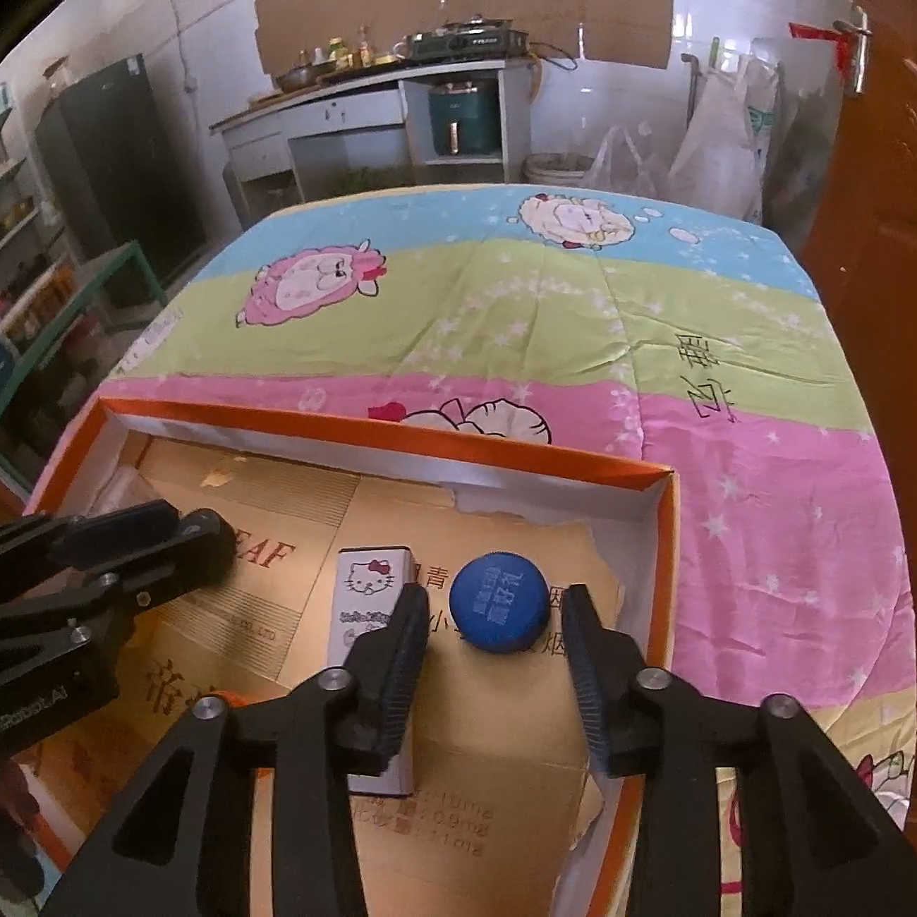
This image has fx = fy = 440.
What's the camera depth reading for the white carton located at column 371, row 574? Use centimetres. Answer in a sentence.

The distance from the camera to the white carton located at column 371, row 574 is 12.9cm.

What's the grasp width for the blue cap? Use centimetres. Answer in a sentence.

To grasp the blue cap, the gripper must open about 2.9cm.

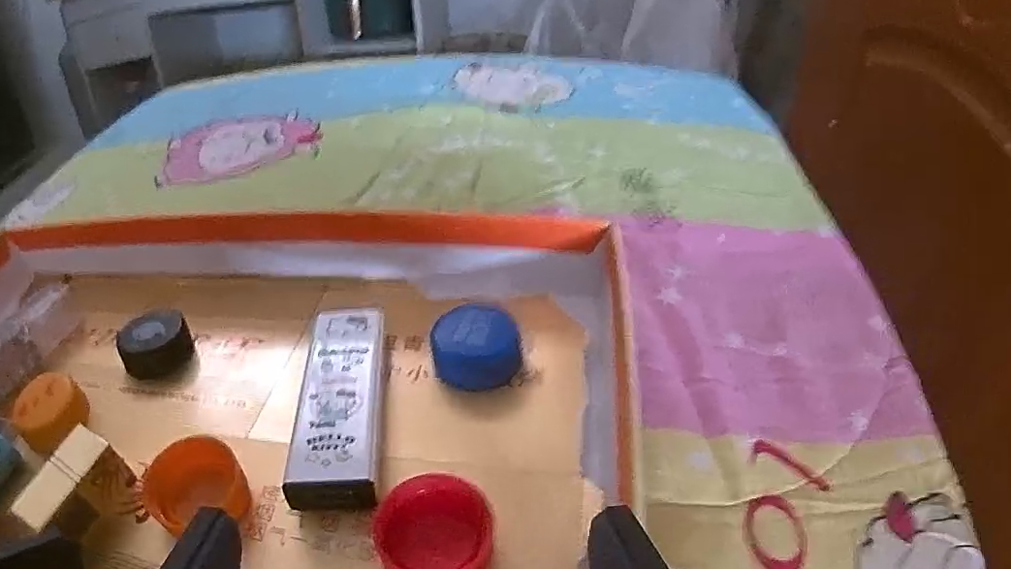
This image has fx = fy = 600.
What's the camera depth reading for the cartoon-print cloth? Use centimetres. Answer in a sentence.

The distance from the camera to the cartoon-print cloth is 15.8cm.

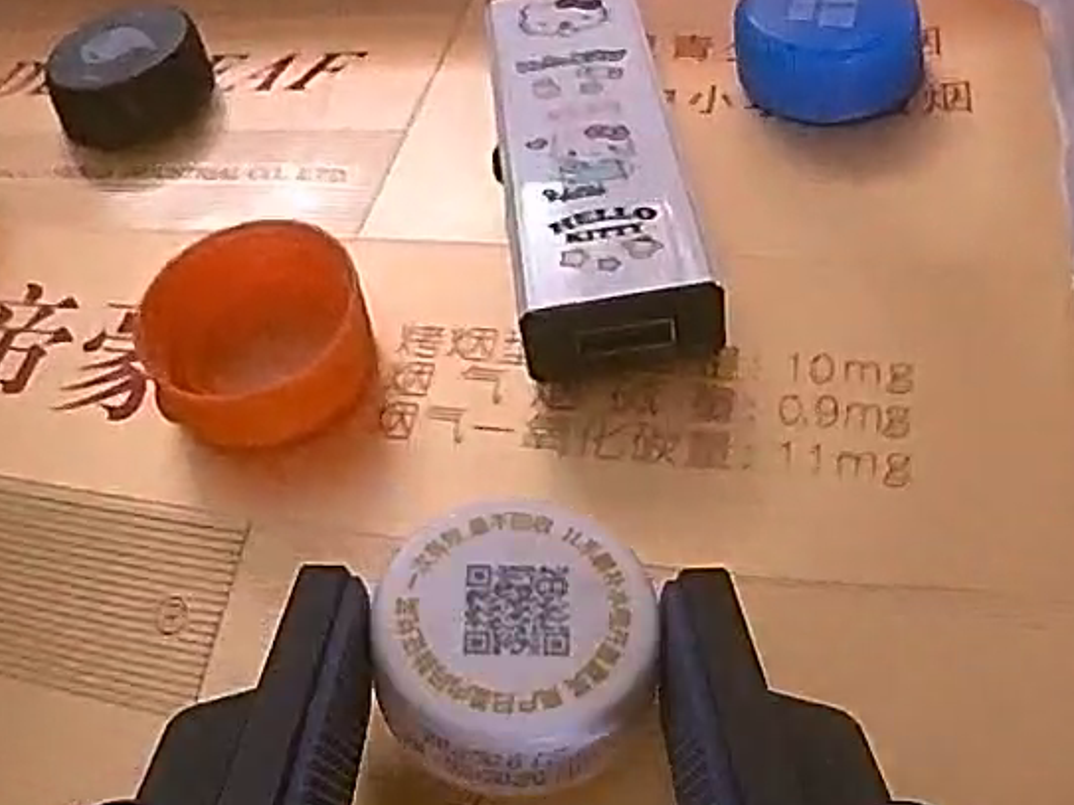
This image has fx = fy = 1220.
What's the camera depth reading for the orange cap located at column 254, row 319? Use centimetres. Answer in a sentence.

The distance from the camera to the orange cap located at column 254, row 319 is 15.7cm.

